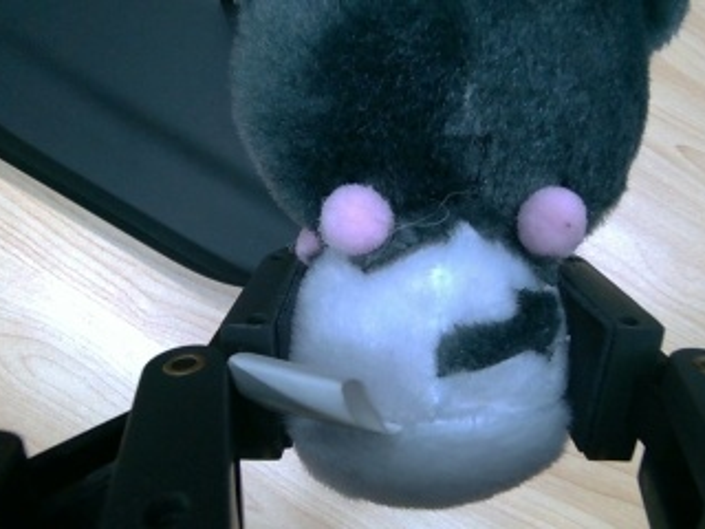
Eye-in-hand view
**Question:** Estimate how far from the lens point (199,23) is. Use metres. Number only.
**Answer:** 0.276

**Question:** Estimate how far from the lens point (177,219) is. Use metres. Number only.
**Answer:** 0.272

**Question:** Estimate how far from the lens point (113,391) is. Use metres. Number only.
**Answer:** 0.268

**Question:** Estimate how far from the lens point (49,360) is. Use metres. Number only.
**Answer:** 0.271

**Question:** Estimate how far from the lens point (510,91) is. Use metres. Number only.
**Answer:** 0.066

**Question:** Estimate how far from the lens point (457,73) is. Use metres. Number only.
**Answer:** 0.065

